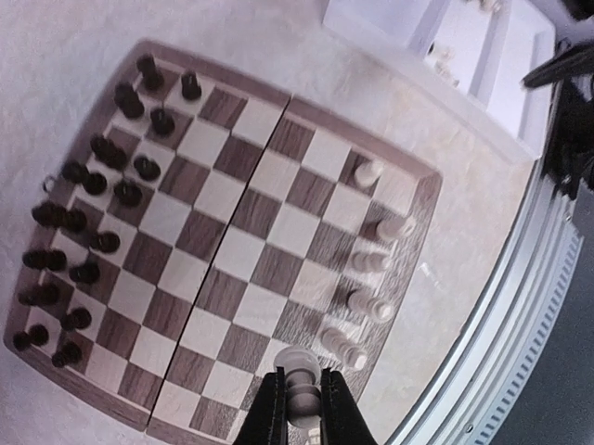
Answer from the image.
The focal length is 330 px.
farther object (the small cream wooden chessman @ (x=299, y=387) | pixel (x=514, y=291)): pixel (x=514, y=291)
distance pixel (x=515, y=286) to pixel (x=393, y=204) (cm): 18.2
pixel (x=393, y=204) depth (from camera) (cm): 24.9
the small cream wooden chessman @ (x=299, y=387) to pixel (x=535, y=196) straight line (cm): 36.3
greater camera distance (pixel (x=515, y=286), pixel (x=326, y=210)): pixel (x=515, y=286)
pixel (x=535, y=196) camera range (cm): 31.1
